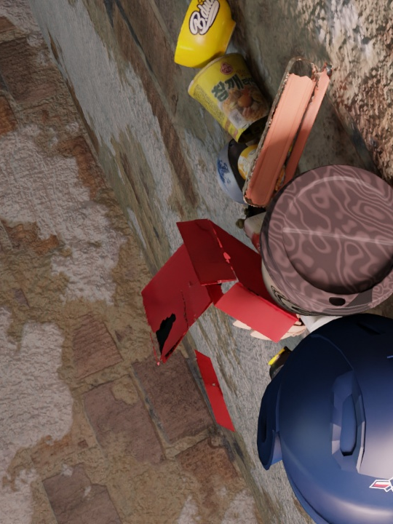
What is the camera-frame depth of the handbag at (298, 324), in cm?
124.4
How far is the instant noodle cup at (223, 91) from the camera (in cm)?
100.0
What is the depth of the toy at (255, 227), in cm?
118.8
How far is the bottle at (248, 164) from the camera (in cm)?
102.7
